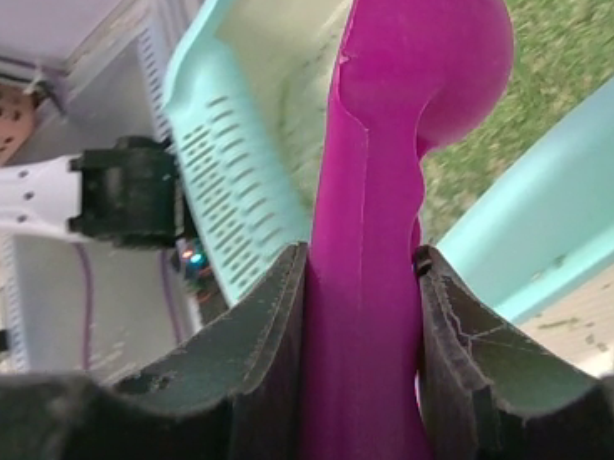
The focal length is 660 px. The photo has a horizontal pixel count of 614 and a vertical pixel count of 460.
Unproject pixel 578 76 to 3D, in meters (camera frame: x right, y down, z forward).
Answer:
(0.173, -0.098, 0.396)

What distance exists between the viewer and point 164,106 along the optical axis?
20.12 inches

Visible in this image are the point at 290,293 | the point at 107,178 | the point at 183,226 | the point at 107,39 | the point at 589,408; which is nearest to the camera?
the point at 589,408

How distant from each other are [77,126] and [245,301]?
78.5 cm

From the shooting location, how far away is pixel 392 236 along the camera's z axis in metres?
0.13

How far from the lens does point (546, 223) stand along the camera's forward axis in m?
0.28

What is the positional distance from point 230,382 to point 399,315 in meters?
0.05

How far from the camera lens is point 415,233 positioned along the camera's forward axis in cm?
13.2

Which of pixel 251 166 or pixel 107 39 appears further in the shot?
pixel 107 39

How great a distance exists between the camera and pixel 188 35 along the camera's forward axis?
494mm

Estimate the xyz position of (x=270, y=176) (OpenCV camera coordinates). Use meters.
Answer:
(-0.025, -0.039, 0.470)

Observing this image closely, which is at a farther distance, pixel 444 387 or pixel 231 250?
pixel 231 250

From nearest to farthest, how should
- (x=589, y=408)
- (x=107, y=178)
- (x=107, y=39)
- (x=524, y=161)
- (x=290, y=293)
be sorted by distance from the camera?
(x=589, y=408)
(x=290, y=293)
(x=524, y=161)
(x=107, y=178)
(x=107, y=39)

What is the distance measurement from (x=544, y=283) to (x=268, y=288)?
0.23 meters

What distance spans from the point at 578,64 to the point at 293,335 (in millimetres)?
362

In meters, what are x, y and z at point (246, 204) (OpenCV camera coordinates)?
(-0.041, -0.018, 0.467)

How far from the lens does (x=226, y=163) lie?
48.2 cm

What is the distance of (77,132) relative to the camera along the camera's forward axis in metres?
0.83

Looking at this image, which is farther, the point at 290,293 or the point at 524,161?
the point at 524,161

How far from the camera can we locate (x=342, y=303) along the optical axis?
0.12 meters

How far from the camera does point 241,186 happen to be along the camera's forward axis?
47.2 cm

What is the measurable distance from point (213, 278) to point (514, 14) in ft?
1.19

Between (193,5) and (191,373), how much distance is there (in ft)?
2.18
